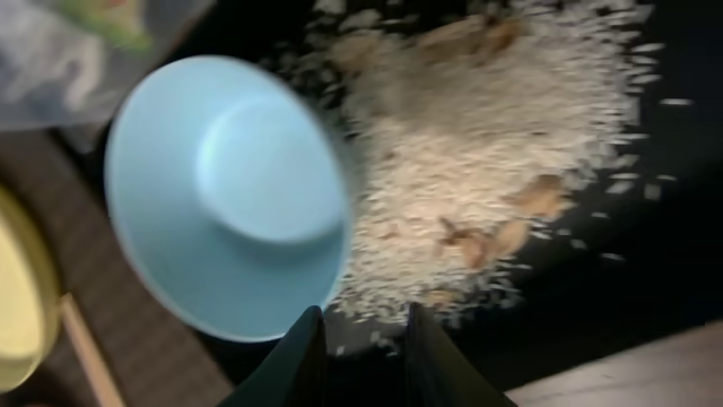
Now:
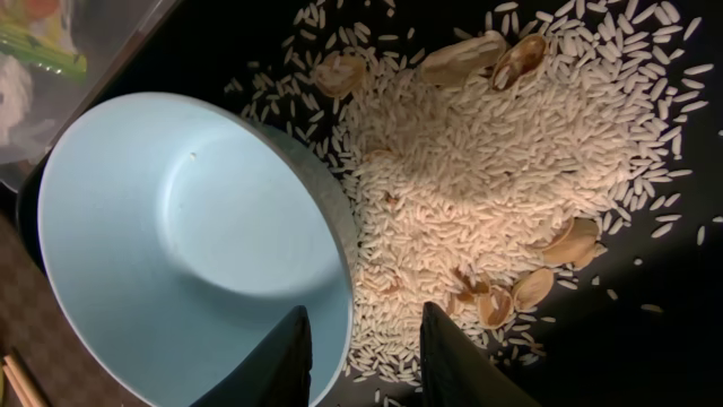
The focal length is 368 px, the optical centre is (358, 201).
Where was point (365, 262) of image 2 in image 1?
[366, 213]
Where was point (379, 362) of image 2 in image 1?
[376, 304]
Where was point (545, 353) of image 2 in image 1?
[523, 298]
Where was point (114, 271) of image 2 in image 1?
[161, 211]
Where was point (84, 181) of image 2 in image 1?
[144, 132]
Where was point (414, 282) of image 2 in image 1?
[407, 229]
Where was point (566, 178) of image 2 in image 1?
[536, 138]
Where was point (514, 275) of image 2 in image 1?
[493, 224]
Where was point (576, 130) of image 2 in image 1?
[545, 98]
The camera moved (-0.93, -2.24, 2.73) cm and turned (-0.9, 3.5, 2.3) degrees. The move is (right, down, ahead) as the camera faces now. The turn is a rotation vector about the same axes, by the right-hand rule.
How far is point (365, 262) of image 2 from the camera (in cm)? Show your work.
In image 1: (366, 213)
Lens distortion: small
With the camera's turn undone = (366, 213) rotated by (0.9, -3.5, -2.3) degrees = (344, 207)
Parallax in y = 207 - 262 = -55 px
Pixels from centre = 207 - 201 = 6 px
Depth = (focal length · move down - pixels from centre · move ahead) / parallax = (368 · (-2.24) - 6 · 2.73) / (-55) = (-824.32 - 16.38) / (-55) = -840.7 / (-55) = 15.3 cm
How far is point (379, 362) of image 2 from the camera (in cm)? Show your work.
In image 1: (376, 304)
Lens distortion: small
With the camera's turn undone = (376, 304) rotated by (0.9, -3.5, -2.3) degrees = (357, 297)
Parallax in y = 297 - 362 = -65 px
Pixels from centre = 297 - 201 = 96 px
Depth = (focal length · move down - pixels from centre · move ahead) / parallax = (368 · (-2.24) - 96 · 2.73) / (-65) = (-824.32 - 262.08) / (-65) = -1086.4 / (-65) = 16.7 cm
